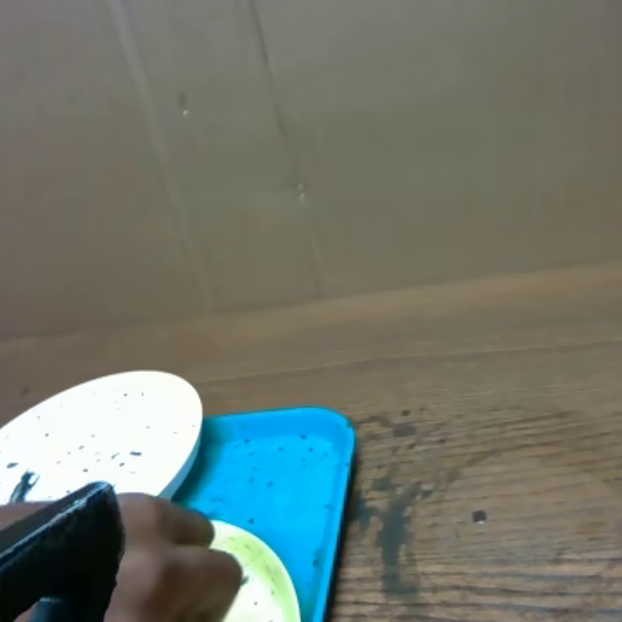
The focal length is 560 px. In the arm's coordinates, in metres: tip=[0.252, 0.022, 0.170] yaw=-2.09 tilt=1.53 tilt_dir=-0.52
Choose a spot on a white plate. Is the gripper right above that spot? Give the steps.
White plate: pixel (113, 432)
Going straight down, the gripper lands: below the image
Offset right in the image ~ -0.250 m
Offset up in the image ~ 0.276 m
Image right, in the arm's axes = (cos(yaw), sin(yaw)) = (cos(-2.09), sin(-2.09)) = (-0.496, -0.868)
Image up, in the arm's axes = (-sin(yaw), cos(yaw)) = (0.868, -0.496)
Move = offset right * image right + offset up * image up = -0.250 * (-0.496, -0.868) + 0.276 * (0.868, -0.496) = (0.364, 0.080) m
Target = tip + move = (0.252, 0.022) + (0.364, 0.080) = (0.616, 0.102) m
Distance to move = sqrt(0.364**2 + 0.080**2) = 0.373 m
Lined up (within 0.02 m)? 0.373 >= 0.02, so no
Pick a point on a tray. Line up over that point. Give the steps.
Tray: pixel (266, 482)
Going straight down, the gripper lands: below the image
Offset right in the image ~ -0.116 m
Offset up in the image ~ 0.213 m
Image right, in the arm's axes = (cos(yaw), sin(yaw)) = (cos(-2.09), sin(-2.09)) = (-0.496, -0.868)
Image up, in the arm's axes = (-sin(yaw), cos(yaw)) = (0.868, -0.496)
Move = offset right * image right + offset up * image up = -0.116 * (-0.496, -0.868) + 0.213 * (0.868, -0.496) = (0.242, -0.005) m
Target = tip + move = (0.252, 0.022) + (0.242, -0.005) = (0.494, 0.017) m
Distance to move = sqrt(0.242**2 + (-0.005)**2) = 0.242 m
Already lined up (within 0.02 m)? 0.242 >= 0.02, so no
